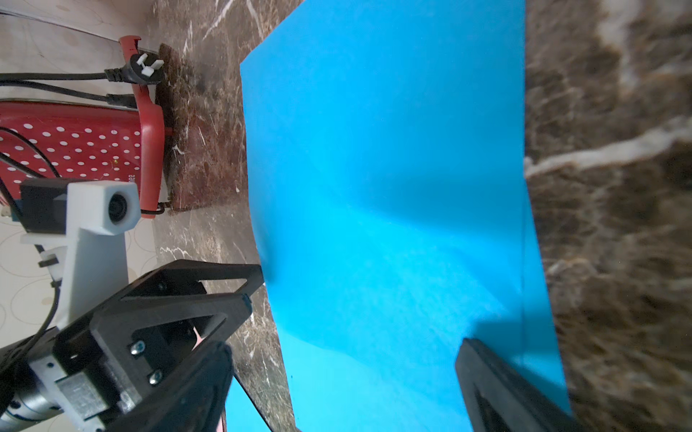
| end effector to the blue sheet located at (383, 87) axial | 58mm |
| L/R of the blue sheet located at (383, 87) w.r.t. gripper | right |
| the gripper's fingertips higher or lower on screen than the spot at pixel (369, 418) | higher |
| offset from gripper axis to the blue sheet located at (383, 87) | right: 16mm and up: 87mm |
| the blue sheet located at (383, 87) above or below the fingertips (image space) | above |
